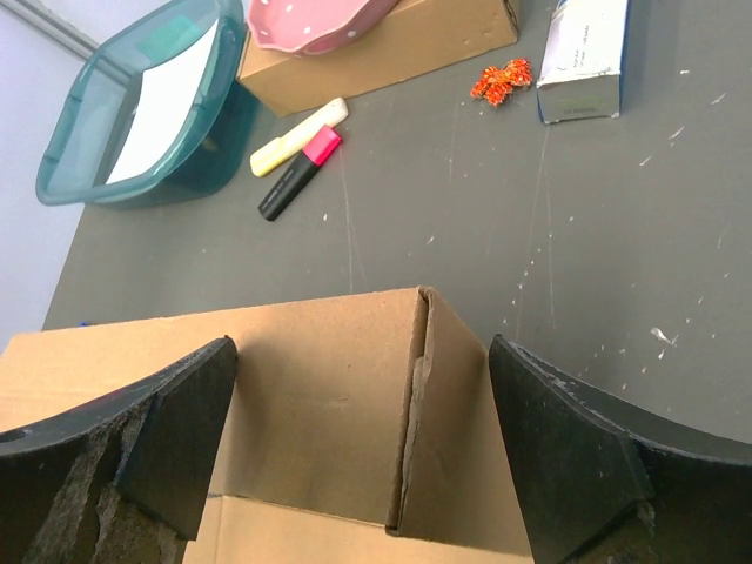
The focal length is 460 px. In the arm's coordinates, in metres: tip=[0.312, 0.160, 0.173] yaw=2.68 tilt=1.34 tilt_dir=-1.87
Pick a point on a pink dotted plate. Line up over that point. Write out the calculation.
Pink dotted plate: pixel (290, 26)
Spot straight below the gripper: (364, 348)
Gap right in the picture ≈ -0.134 m
Gap up in the picture ≈ 0.332 m
Picture right, in the arm's axes = (cos(yaw), sin(yaw)) = (cos(2.68), sin(2.68)) = (-0.895, 0.445)
Picture up, in the arm's axes = (-sin(yaw), cos(yaw)) = (-0.445, -0.895)
Move = gap right × picture right + gap up × picture up = -0.134 × (-0.895, 0.445) + 0.332 × (-0.445, -0.895) = (-0.028, -0.357) m
Target = tip + move = (0.312, 0.160) + (-0.028, -0.357) = (0.284, -0.197) m
Distance to move = √((-0.028)² + (-0.357)²) = 0.358 m
Lined up already (within 0.02 m)? 0.358 ≥ 0.02, so no
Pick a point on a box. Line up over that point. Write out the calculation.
Box: pixel (581, 79)
Spot straight below the gripper: (364, 348)
Gap right in the picture ≈ 0.076 m
Gap up in the picture ≈ 0.180 m
Picture right, in the arm's axes = (cos(yaw), sin(yaw)) = (cos(2.68), sin(2.68)) = (-0.895, 0.445)
Picture up, in the arm's axes = (-sin(yaw), cos(yaw)) = (-0.445, -0.895)
Move = gap right × picture right + gap up × picture up = 0.076 × (-0.895, 0.445) + 0.180 × (-0.445, -0.895) = (-0.148, -0.127) m
Target = tip + move = (0.312, 0.160) + (-0.148, -0.127) = (0.164, 0.033) m
Distance to move = √((-0.148)² + (-0.127)²) = 0.195 m
Lined up already (within 0.02 m)? 0.195 ≥ 0.02, so no
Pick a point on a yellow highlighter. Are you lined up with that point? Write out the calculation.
Yellow highlighter: pixel (333, 114)
Spot straight below the gripper: (364, 348)
Gap right in the picture ≈ -0.130 m
Gap up in the picture ≈ 0.276 m
Picture right, in the arm's axes = (cos(yaw), sin(yaw)) = (cos(2.68), sin(2.68)) = (-0.895, 0.445)
Picture up, in the arm's axes = (-sin(yaw), cos(yaw)) = (-0.445, -0.895)
Move = gap right × picture right + gap up × picture up = -0.130 × (-0.895, 0.445) + 0.276 × (-0.445, -0.895) = (-0.006, -0.305) m
Target = tip + move = (0.312, 0.160) + (-0.006, -0.305) = (0.306, -0.145) m
Distance to move = √((-0.006)² + (-0.305)²) = 0.305 m
Lined up (within 0.02 m)? 0.305 ≥ 0.02, so no
